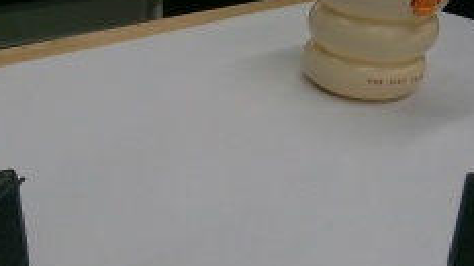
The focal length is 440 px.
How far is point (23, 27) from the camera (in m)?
1.628
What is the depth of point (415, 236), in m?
0.236
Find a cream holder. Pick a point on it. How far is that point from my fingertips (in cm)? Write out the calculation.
Where the fingertips would meet: pixel (234, 191), depth ≈ 11.2 cm
Cream holder: pixel (378, 25), depth ≈ 32.2 cm
Ahead = object depth - fingertip depth = 32.2 - 11.2 = 21.0 cm
Right of the fingertips ≈ 12.6 cm
Down from the fingertips ≈ -10.9 cm
Total distance = √(ahead² + right² + down²) = √(21.0² + 12.6² + (-10.9)²) = 26.8 cm
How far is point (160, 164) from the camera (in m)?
0.283
